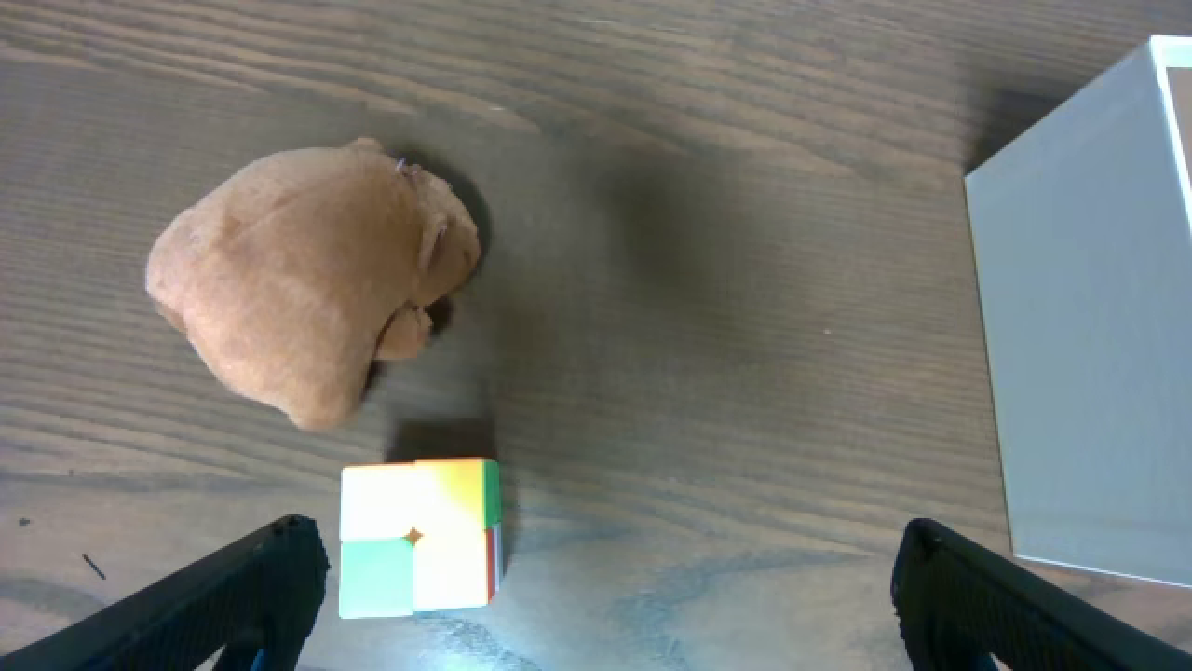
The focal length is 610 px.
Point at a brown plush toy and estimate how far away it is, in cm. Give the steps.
Pixel: (304, 263)
Edge pixels: (209, 367), (417, 170)
Apparent size = √((417 - 209)² + (367 - 170)²) = 286 px
True size ≈ 9.8 cm
Distance = focal length · true size / apparent size = 610 · 9.8 / 286 = 20.9 cm
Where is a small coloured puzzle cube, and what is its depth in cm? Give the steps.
Pixel: (419, 506)
Edge pixels: (417, 461), (421, 610)
Apparent size = √((421 - 417)² + (610 - 461)²) = 149 px
True size ≈ 4.8 cm
Distance = focal length · true size / apparent size = 610 · 4.8 / 149 = 19.7 cm
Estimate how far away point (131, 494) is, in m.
0.249
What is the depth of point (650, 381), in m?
0.273
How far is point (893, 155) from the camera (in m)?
0.307
